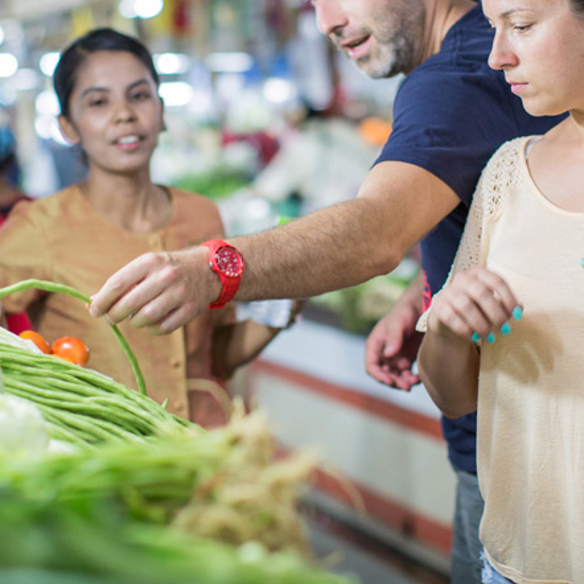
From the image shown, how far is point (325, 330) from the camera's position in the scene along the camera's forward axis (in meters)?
4.92

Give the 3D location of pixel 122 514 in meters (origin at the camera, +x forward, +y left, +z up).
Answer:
(0.97, 0.16, -0.21)

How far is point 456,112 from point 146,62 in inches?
37.9

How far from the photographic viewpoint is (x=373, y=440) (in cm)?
450

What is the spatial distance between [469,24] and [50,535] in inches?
64.4

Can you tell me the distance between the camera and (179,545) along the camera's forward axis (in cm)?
86

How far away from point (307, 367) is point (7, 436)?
4.00 m

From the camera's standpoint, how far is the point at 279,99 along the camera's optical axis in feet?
37.7

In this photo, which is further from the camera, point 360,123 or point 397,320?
point 360,123

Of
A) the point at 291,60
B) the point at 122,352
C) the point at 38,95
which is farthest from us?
the point at 38,95

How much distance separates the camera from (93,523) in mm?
861

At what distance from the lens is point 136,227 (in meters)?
2.50

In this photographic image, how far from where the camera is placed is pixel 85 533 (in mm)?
825

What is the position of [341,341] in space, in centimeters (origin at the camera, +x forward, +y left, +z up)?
(478, -24, -24)

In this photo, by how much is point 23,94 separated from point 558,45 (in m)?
13.7

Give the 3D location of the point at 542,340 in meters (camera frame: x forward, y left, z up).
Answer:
(1.73, -0.43, -0.08)

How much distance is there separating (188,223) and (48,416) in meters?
1.32

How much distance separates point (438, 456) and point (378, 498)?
0.53 m

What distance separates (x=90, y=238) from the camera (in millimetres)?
2428

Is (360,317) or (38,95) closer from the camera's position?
(360,317)

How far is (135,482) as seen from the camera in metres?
0.96

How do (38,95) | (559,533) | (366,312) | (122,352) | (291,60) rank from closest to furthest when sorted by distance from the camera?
1. (559,533)
2. (122,352)
3. (366,312)
4. (291,60)
5. (38,95)

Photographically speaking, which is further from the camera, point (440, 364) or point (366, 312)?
point (366, 312)
